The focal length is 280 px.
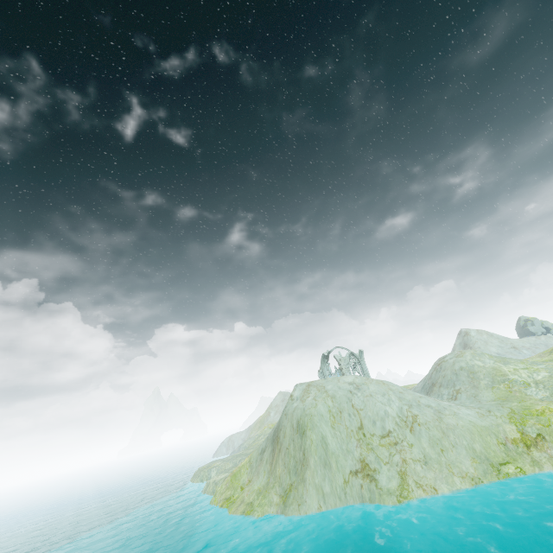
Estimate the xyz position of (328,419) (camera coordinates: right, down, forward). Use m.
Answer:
(4.38, 11.98, 23.17)

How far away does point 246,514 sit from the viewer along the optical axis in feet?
73.6

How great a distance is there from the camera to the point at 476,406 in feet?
73.7

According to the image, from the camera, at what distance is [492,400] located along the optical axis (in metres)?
23.1

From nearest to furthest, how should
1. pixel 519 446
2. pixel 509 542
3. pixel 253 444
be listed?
pixel 509 542 < pixel 519 446 < pixel 253 444

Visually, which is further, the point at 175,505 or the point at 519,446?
the point at 175,505

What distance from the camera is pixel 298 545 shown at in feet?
59.2

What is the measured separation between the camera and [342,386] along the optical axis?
25750 millimetres

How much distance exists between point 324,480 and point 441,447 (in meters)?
8.68

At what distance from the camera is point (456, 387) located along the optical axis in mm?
26500

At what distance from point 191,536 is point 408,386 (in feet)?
99.0

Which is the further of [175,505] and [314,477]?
[175,505]

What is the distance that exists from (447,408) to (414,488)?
268 inches

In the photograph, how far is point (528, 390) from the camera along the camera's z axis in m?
22.3

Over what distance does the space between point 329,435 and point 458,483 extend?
868 cm

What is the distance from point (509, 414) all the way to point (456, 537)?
10044 millimetres

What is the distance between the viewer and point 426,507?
16.7m

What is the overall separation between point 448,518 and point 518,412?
975 centimetres

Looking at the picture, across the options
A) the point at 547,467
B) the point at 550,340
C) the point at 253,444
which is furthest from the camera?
the point at 550,340

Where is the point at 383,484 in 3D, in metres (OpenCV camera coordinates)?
(7.25, 14.13, 18.80)

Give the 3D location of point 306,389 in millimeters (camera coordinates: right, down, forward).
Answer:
(2918, 11036, 27062)

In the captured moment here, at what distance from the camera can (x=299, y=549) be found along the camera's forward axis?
17859mm

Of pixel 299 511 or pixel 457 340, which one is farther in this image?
pixel 457 340
